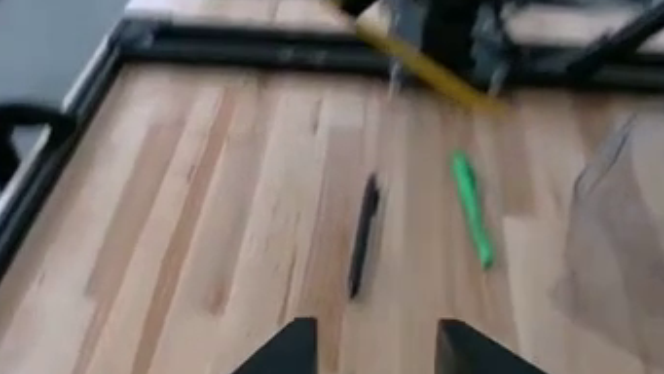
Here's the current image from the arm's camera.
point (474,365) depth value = 3.3 in.
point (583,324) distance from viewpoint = 18.9 in.
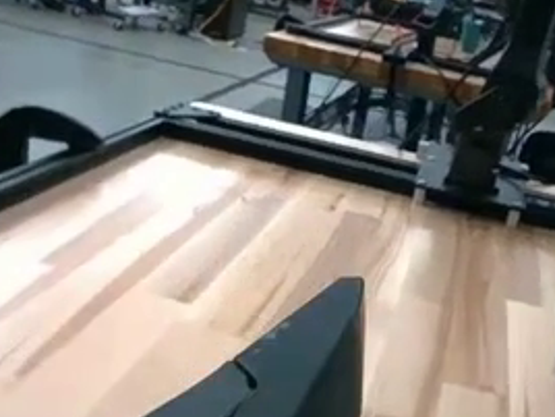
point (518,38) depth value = 26.8 in.
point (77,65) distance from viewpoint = 193.5 in.
